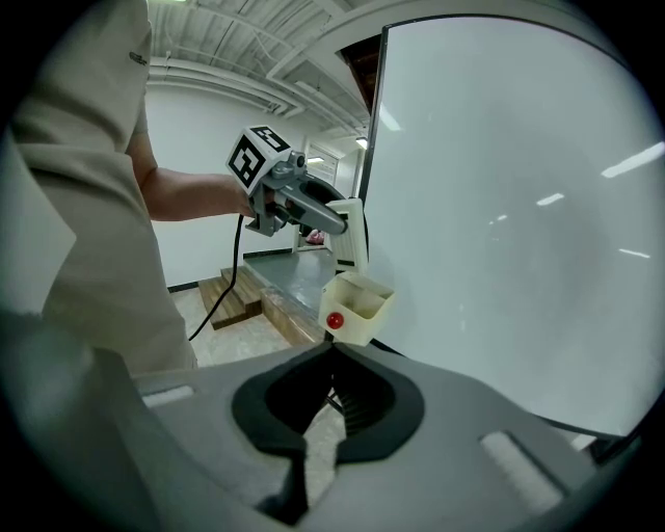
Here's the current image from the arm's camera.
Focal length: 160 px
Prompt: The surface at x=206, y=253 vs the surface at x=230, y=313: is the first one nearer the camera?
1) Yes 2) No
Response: 2)

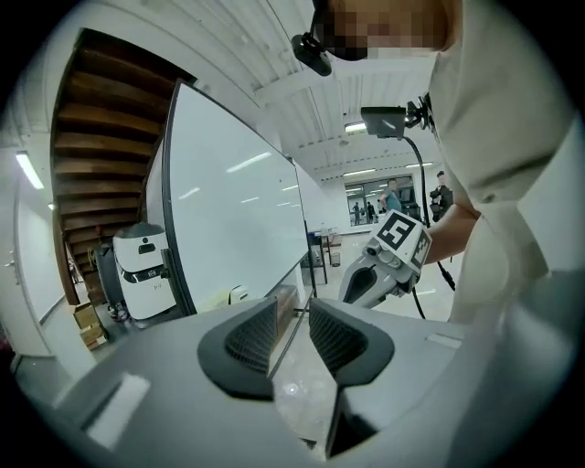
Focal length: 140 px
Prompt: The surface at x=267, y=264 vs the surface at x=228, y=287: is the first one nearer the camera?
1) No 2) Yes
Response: 1)

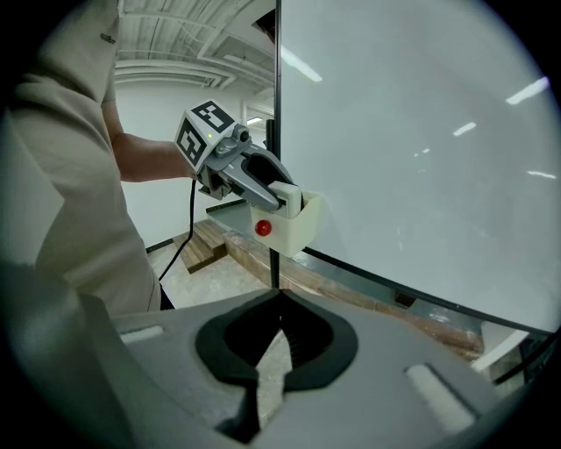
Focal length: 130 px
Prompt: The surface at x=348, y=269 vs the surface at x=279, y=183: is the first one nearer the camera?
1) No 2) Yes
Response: 1)

